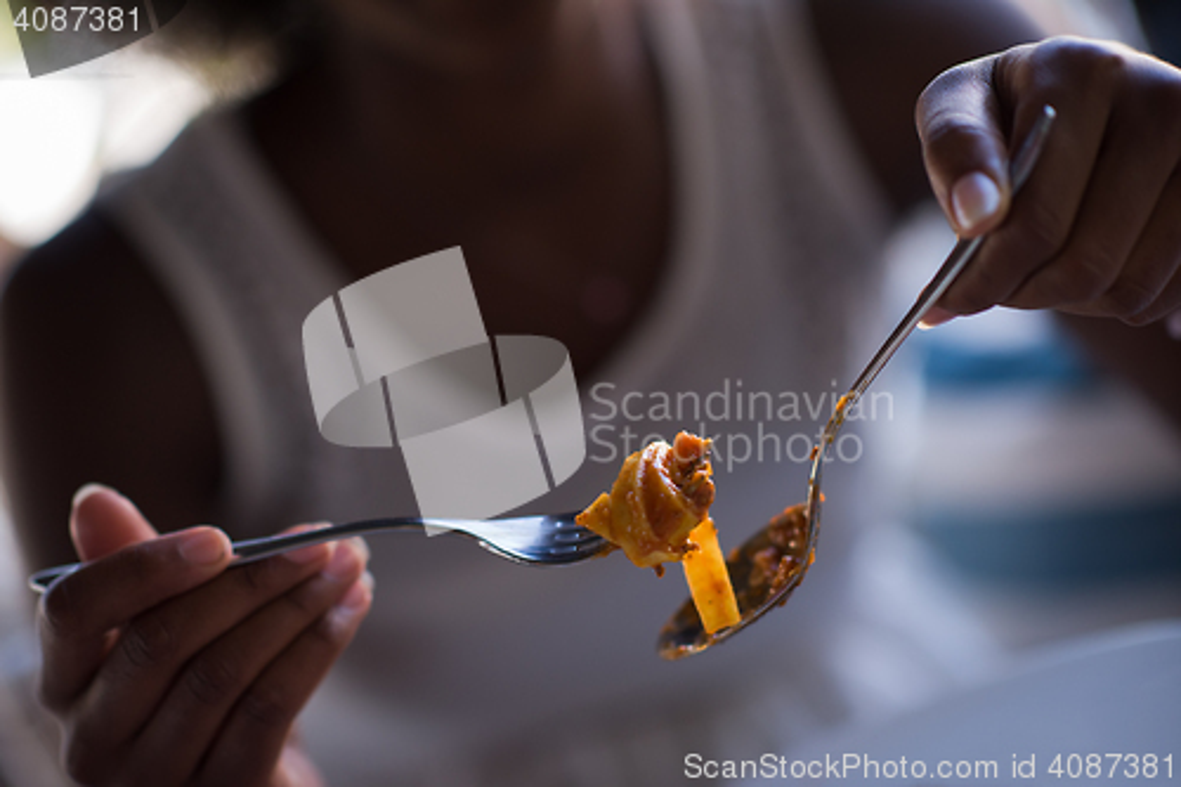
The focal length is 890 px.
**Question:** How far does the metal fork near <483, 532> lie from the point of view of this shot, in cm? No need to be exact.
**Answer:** 29 centimetres.

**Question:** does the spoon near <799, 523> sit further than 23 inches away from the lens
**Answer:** No.

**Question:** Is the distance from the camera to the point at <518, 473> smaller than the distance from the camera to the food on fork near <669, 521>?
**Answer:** No.

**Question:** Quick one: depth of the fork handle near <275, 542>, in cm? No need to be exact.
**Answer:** 28 centimetres.

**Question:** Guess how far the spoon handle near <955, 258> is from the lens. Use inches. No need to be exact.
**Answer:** 9 inches.

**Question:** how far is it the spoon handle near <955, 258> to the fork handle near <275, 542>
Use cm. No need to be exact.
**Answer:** 22 centimetres.

